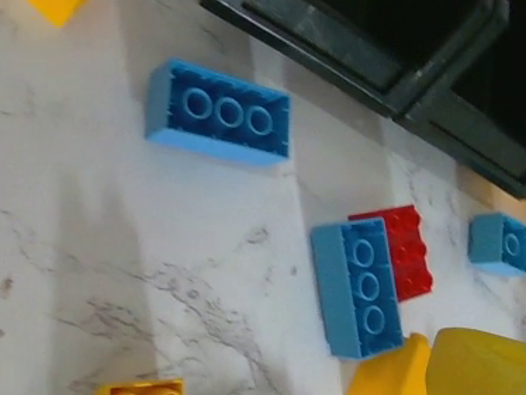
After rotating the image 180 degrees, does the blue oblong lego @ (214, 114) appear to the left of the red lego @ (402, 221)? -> no
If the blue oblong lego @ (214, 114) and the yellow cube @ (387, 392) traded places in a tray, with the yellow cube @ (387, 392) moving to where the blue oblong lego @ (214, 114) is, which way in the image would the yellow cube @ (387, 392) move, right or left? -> left
